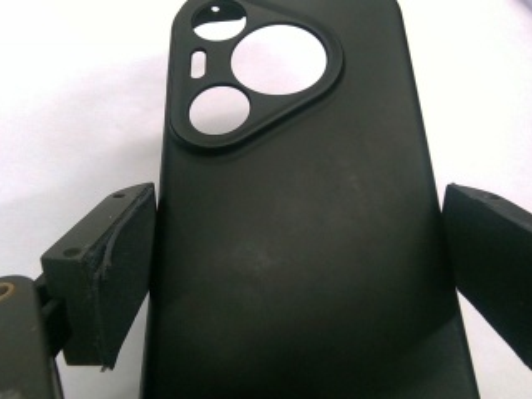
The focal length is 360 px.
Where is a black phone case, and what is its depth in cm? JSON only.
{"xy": [303, 308], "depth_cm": 7.4}
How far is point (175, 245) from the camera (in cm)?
8.0
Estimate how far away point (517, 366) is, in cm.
16.1
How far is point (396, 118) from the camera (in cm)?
9.2
